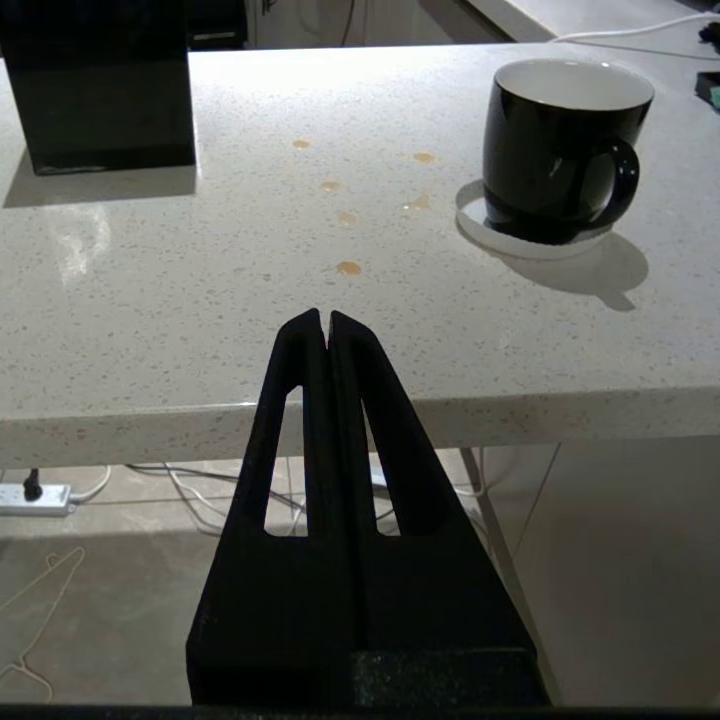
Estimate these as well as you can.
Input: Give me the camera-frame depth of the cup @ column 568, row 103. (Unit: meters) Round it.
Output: Depth: 0.39 meters.
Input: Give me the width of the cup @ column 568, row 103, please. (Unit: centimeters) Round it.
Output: About 9 centimeters across.
